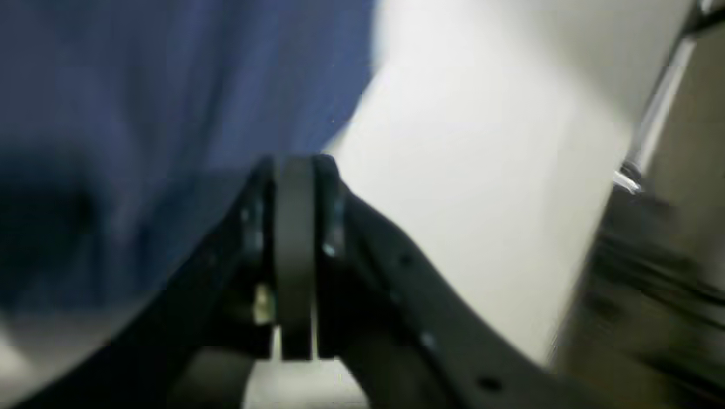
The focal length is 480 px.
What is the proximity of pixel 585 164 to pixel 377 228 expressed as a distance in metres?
0.25

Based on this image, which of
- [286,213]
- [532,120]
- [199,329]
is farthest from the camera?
[532,120]

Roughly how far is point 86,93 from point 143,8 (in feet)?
0.10

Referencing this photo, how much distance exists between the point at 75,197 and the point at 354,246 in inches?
4.29

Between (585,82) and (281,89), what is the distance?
182 mm

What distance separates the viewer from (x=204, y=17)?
0.494 ft

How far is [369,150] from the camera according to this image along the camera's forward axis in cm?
20.7

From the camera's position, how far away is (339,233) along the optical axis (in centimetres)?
9.1

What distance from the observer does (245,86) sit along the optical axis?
16.6 centimetres

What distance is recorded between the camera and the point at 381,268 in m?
0.08

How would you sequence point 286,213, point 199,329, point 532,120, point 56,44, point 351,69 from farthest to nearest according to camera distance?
point 532,120 > point 351,69 > point 56,44 > point 286,213 > point 199,329

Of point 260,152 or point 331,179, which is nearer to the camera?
point 331,179

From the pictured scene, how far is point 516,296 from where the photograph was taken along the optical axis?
31.0 cm

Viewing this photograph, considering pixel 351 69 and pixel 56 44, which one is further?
pixel 351 69

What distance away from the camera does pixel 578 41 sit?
0.835 ft

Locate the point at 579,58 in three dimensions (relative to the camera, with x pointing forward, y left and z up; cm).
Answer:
(26.0, -11.4, 7.7)

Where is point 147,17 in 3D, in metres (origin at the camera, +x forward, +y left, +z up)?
(0.141, 0.065, 0.057)

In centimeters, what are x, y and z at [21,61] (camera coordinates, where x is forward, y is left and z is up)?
(12.8, 9.5, 4.0)

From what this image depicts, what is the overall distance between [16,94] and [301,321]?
0.11 meters

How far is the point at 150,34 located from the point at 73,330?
4.11 inches

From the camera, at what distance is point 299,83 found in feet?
0.58

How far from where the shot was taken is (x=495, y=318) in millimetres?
306

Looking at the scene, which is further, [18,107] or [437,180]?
[437,180]
